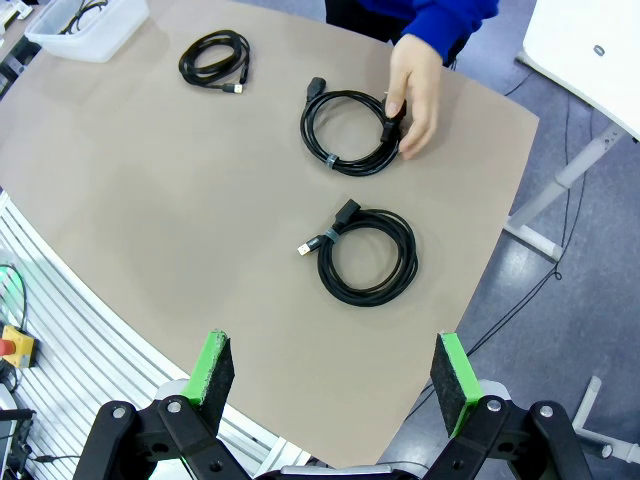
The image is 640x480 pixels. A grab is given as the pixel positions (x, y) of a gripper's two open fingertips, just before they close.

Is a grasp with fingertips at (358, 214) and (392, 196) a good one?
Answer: No

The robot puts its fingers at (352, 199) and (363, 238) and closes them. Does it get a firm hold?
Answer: Yes

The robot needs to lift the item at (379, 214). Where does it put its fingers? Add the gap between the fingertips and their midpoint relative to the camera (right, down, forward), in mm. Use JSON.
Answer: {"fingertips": [[387, 260], [423, 265]], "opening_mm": 46, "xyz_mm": [104, 18, 443]}

